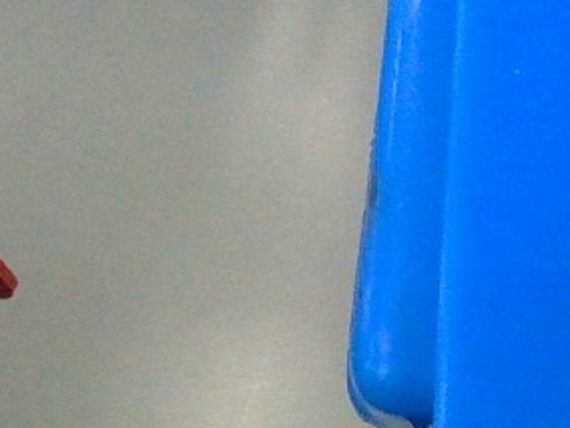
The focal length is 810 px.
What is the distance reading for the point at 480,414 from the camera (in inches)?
2.35

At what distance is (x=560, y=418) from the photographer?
58 mm

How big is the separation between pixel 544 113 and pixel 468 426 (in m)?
0.026

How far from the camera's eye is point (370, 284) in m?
0.071

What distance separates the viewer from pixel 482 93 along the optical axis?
0.216ft

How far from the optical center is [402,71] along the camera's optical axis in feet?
0.243

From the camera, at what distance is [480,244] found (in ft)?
0.206

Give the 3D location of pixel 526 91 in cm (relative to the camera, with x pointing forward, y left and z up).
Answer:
(6.5, -2.0, 1.0)

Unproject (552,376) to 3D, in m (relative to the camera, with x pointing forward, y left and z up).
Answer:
(0.059, -0.020, -0.012)

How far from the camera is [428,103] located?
0.236ft

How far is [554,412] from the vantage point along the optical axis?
58mm

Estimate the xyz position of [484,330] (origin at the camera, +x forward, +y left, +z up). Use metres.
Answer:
(0.061, -0.015, -0.009)

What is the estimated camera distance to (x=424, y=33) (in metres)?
0.074
